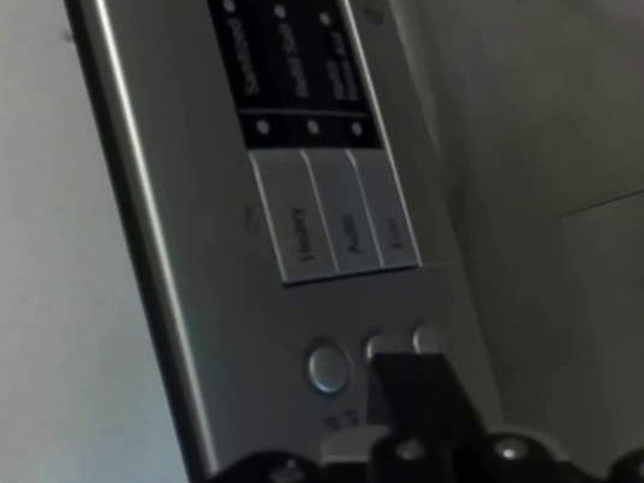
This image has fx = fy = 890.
Input: what depth is the panel at (208, 222) at
[cm] A rough figure will do.
Output: 17
Input: what depth is the point at (45, 225) at
[cm] A rough figure will do.
Output: 15
Input: what depth is the round button at (328, 368) at
[cm] A rough figure will do.
Output: 18
